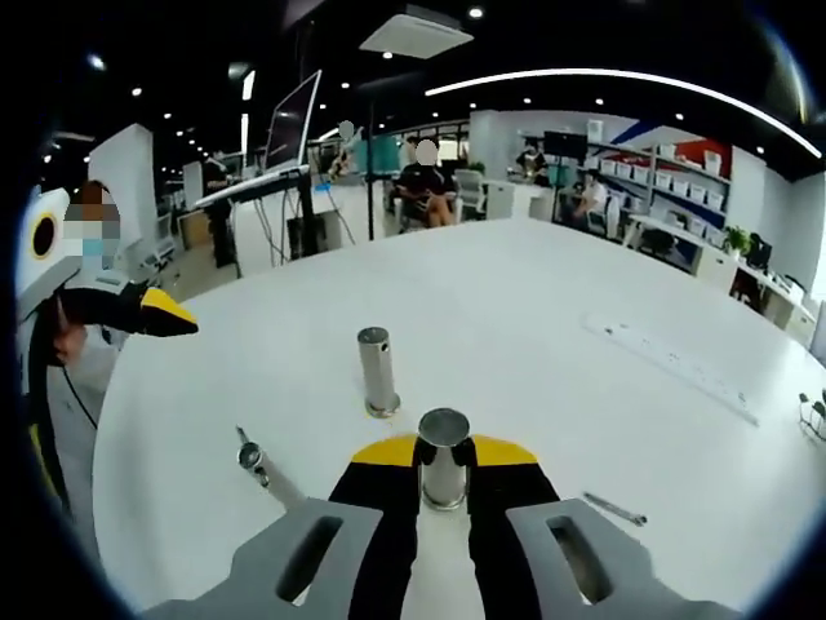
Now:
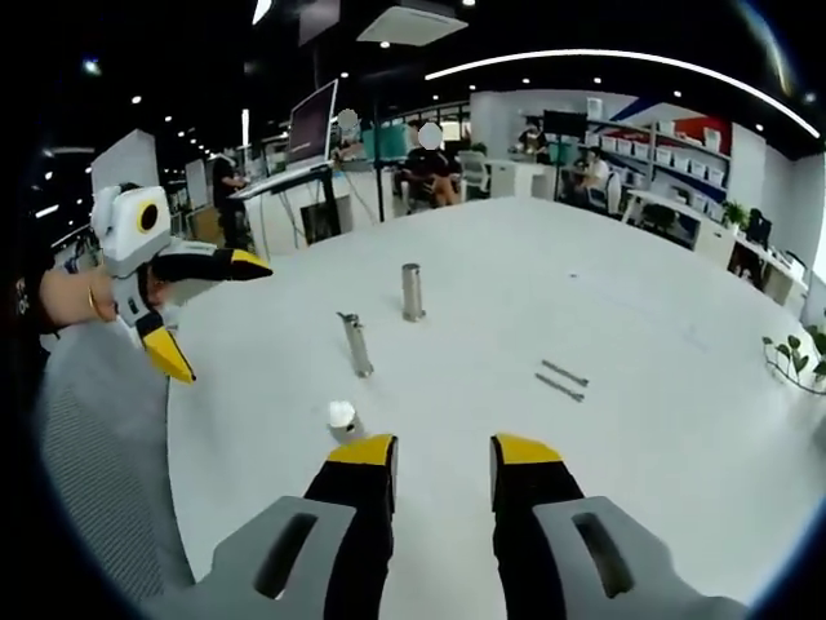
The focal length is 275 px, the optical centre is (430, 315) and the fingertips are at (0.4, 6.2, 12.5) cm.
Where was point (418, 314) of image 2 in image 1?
[389, 406]
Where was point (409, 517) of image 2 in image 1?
out of view
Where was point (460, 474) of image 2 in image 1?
out of view
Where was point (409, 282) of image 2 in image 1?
[373, 360]
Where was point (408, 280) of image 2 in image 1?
[371, 358]
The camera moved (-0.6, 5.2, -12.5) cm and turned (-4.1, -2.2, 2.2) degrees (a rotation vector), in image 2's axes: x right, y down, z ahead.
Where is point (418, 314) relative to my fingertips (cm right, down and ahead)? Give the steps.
In image 1: (389, 406)
Lens distortion: small
With the camera's turn undone = (389, 406) rotated by (4.1, 2.2, -2.2) degrees = (404, 386)
Parallax in y = 386 - 314 = 72 px
Pixels from centre = 386 - 315 = 71 px
Depth = (focal length * move down - pixels from centre * move ahead) / parallax = (275 * 5.2 - 71 * (-12.5)) / 72 = (1430 - (-887.5)) / 72 = 2317.5 / 72 = 32.2 cm
Right of the camera = (x - centre x) * depth / focal length = (418 - 430) * 32.2 / 275 = -1.4 cm
Down from the camera = (y - centre y) * depth / focal length = (314 - 315) * 32.2 / 275 = -0.1 cm
Offset = (right, down, depth) - fingertips = (-1.4, -0.1, 32.2) - (0.4, 6.2, 12.5) = (-1.8, -6.3, 19.7) cm
Between the fingers? no
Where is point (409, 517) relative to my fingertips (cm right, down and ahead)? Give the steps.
In image 1: out of view, so can't triangulate
Estimated depth: about 14.0 cm
Right of the camera: about -1.3 cm
Down from the camera: about 12.9 cm
Offset = (right, down, depth) - fingertips = (-1.3, 12.9, 14.0) - (0.4, 6.2, 12.5) = (-1.7, 6.7, 1.5) cm
Between the fingers? no
